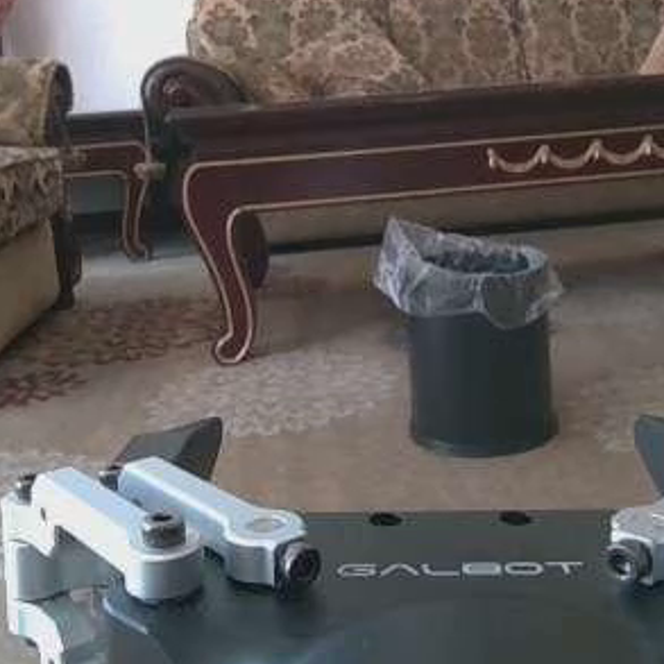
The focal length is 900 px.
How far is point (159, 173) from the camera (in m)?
2.958
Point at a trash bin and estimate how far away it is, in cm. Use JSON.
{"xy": [474, 298], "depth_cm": 124.1}
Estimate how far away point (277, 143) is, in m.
1.753
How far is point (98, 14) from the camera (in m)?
3.670
